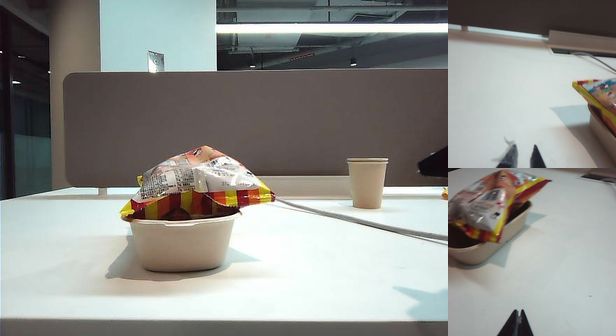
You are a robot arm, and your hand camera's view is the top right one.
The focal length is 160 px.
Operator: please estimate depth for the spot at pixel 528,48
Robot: around 60.1cm
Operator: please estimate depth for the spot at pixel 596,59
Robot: around 61.1cm
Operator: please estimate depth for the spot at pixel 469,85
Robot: around 36.4cm
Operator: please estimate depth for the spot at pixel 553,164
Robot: around 23.8cm
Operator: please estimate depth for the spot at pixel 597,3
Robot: around 63.0cm
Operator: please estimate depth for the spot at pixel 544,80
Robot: around 43.0cm
